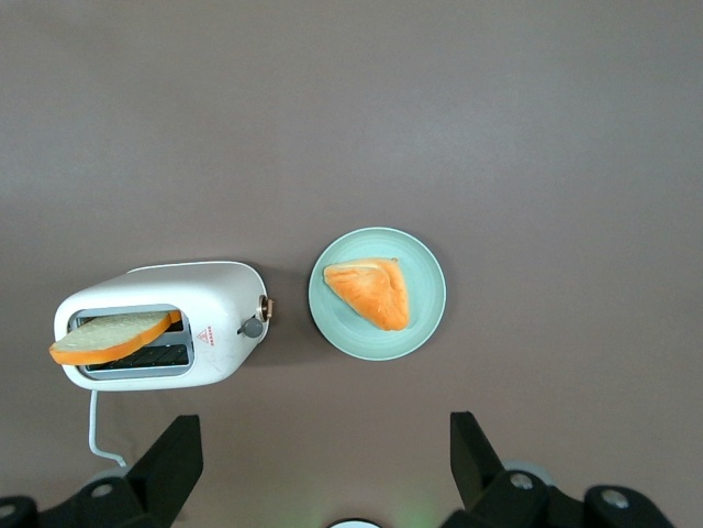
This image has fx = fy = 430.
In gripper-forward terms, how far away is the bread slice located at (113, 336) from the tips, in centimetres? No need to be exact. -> 30cm
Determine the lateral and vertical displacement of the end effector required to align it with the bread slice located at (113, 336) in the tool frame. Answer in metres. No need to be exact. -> 0.26m left / 0.06m down
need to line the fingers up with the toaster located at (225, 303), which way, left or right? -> Left
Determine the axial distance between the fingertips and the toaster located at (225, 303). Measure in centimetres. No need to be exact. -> 34cm
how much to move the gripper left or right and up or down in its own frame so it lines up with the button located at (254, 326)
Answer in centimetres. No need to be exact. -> 11cm left / 7cm down
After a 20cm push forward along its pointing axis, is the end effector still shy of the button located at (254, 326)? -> Yes
